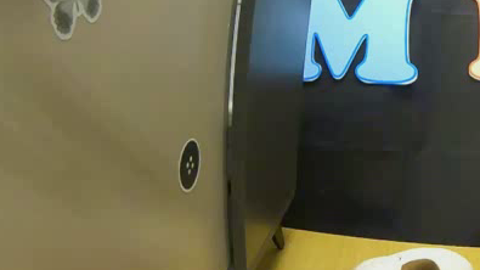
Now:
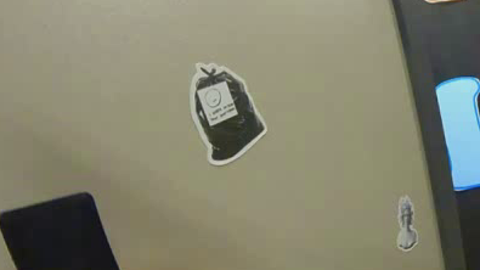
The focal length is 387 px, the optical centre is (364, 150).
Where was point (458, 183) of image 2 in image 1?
[366, 72]
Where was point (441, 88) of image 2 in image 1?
out of view
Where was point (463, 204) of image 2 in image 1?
[363, 103]
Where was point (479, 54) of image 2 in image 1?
out of view
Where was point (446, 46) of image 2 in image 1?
out of view
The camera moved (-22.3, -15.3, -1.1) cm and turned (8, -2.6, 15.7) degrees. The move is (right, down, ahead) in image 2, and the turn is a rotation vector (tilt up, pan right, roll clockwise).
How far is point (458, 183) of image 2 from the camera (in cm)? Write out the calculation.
Same point in image 1: (366, 72)
Lens distortion: too large to triangulate
Depth: about 93.4 cm
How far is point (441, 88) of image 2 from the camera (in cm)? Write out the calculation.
Same point in image 1: out of view, so can't triangulate
Depth: about 96.3 cm
